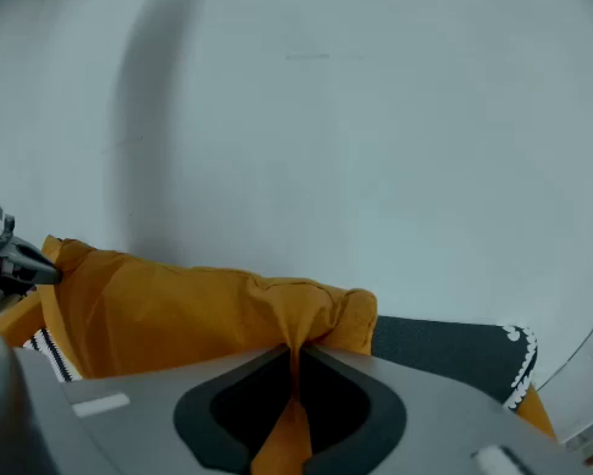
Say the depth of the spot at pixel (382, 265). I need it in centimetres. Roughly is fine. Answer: It's 26 centimetres away.
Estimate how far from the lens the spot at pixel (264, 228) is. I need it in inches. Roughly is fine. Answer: Maybe 11 inches.
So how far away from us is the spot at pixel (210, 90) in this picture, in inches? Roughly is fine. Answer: The spot at pixel (210, 90) sits about 9 inches away.
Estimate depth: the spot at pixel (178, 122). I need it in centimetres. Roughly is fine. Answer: The camera is 25 centimetres from the spot at pixel (178, 122).
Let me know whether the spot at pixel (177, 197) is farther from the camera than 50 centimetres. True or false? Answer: False
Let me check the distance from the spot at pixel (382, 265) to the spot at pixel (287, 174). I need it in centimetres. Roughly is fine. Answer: That's roughly 19 centimetres.
